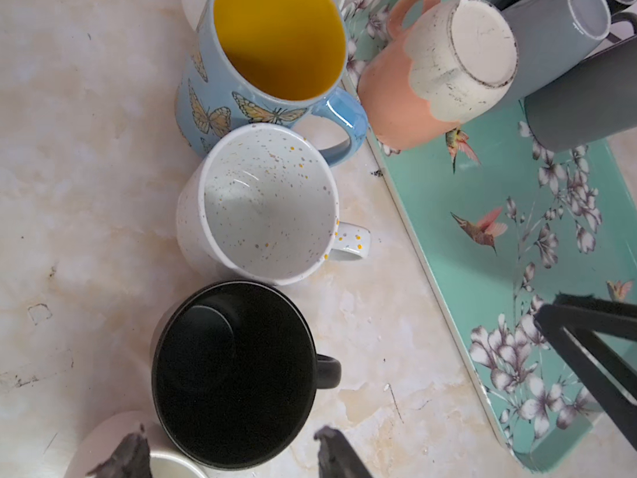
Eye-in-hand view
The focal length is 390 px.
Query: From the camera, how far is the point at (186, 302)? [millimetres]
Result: Approx. 184 mm.
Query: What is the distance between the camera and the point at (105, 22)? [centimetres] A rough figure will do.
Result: Approx. 27 cm.
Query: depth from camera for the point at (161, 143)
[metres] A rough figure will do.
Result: Approx. 0.28 m.
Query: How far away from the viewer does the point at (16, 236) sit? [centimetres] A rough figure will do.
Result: Approx. 22 cm.
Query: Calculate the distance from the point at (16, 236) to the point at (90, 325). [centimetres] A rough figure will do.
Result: Approx. 8 cm.
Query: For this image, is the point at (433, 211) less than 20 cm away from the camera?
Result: No.
